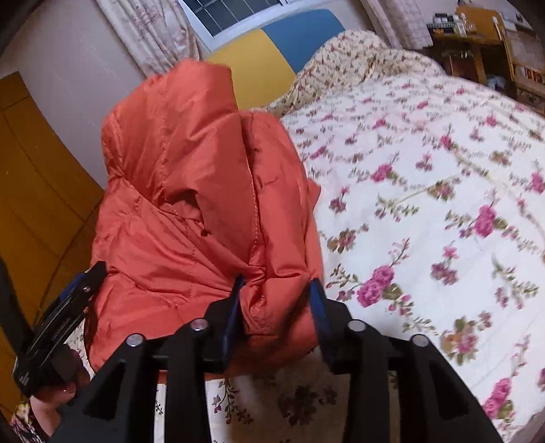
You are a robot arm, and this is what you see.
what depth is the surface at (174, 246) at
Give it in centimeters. 13.9 cm
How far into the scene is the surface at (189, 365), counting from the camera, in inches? 2.1 in
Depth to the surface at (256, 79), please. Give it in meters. 0.888 m
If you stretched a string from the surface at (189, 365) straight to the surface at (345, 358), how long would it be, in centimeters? 5.2 cm
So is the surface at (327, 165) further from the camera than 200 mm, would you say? Yes
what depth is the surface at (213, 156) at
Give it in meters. 0.131 m
